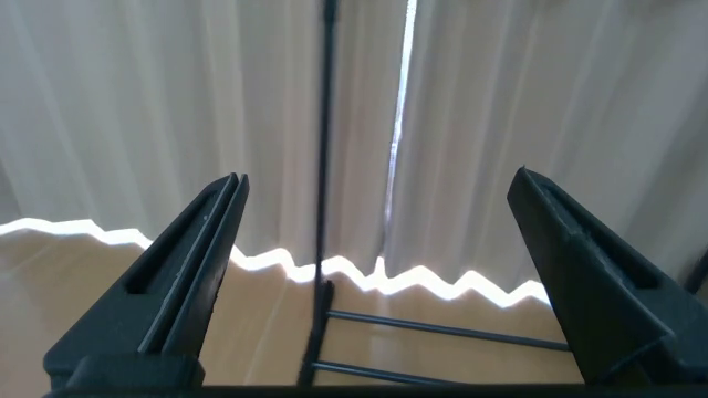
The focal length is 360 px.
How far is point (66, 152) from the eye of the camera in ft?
3.65

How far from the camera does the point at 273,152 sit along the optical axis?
99.5 centimetres

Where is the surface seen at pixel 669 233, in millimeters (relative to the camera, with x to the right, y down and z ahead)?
(826, 101, 917)

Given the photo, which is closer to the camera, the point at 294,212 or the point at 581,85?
the point at 581,85

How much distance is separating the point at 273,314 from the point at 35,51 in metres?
0.94

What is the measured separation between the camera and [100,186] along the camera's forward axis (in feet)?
3.81

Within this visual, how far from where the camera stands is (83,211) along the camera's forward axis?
1.23 meters

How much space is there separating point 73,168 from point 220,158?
50.9 cm

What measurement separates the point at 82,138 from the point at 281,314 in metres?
0.79

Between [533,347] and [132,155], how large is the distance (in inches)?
48.61

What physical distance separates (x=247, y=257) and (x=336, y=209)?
0.35 m

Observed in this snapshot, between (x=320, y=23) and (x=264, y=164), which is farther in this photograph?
(x=264, y=164)

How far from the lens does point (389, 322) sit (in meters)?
0.98

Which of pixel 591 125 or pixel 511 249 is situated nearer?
pixel 591 125

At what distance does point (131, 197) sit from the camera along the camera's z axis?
1.16 m

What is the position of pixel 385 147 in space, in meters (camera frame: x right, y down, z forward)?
(0.094, -0.120, 0.917)

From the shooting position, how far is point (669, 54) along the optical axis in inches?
29.08

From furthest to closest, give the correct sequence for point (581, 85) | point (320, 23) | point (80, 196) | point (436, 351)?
point (80, 196) > point (436, 351) > point (581, 85) > point (320, 23)

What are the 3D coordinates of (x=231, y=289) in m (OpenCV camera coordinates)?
(-0.340, 0.276, 1.066)

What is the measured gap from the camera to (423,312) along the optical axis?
1.01m

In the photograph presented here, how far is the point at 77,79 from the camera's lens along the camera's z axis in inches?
38.74

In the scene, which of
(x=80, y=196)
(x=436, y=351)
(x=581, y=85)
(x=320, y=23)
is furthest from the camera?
(x=80, y=196)

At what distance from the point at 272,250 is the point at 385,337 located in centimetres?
45.1
